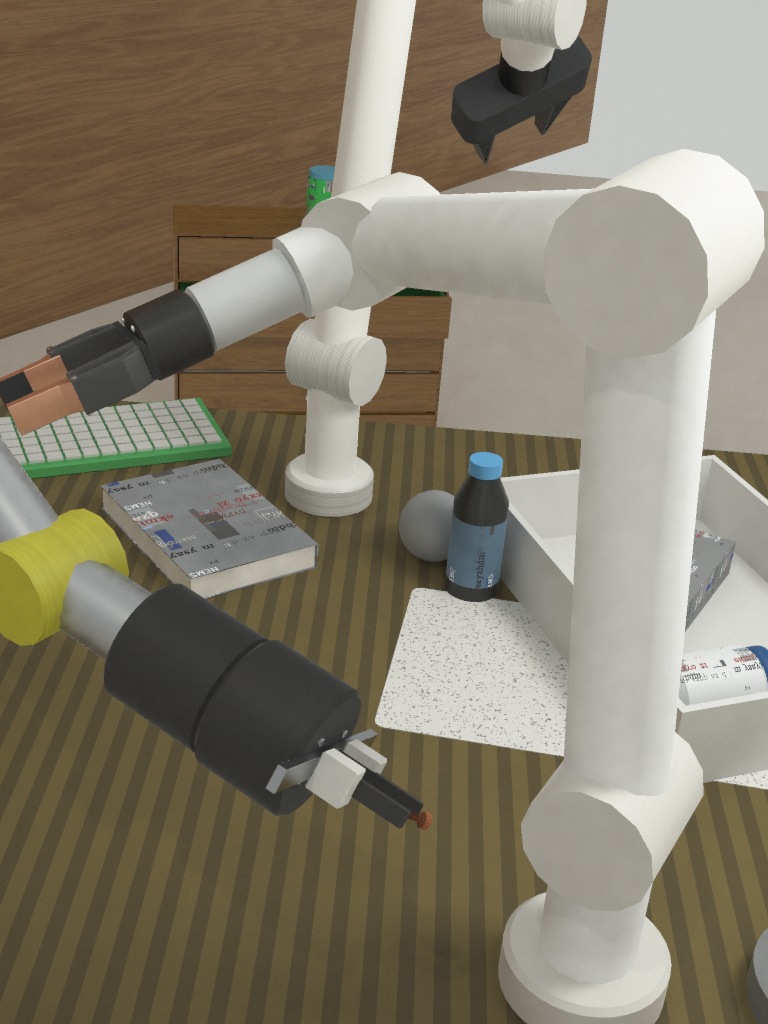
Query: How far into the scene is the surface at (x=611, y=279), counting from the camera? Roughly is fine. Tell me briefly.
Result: 0.6 m or so.
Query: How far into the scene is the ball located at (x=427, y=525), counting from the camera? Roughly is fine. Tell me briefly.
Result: 1.3 m or so.
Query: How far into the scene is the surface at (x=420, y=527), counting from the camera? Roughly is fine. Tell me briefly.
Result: 1.3 m or so.
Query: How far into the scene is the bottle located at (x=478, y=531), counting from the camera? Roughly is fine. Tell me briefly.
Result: 1.3 m or so.
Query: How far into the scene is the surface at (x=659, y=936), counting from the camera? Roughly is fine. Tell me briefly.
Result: 0.9 m or so.
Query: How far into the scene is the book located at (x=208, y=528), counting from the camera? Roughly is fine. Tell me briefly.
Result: 1.3 m or so.
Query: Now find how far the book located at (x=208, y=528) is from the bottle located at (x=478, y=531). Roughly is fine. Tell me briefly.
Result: Somewhere around 0.3 m.
